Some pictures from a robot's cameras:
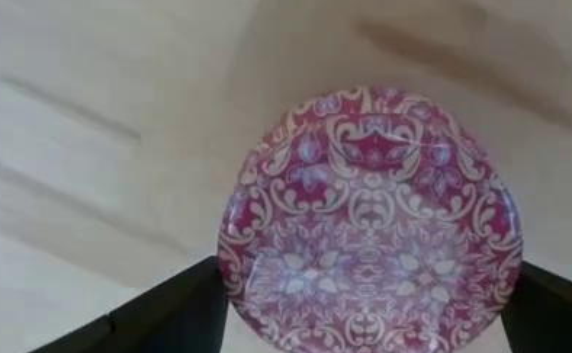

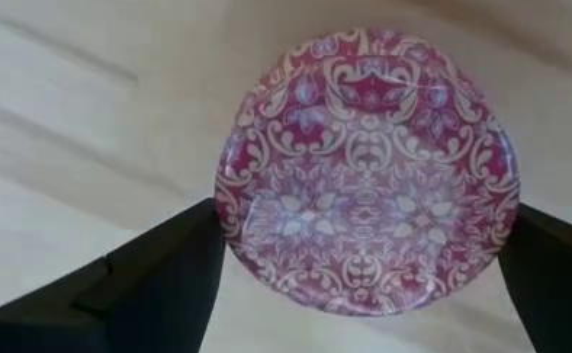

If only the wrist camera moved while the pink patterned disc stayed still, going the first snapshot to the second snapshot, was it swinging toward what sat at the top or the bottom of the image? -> the bottom
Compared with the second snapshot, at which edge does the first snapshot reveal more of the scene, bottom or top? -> top
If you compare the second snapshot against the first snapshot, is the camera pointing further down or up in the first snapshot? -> up
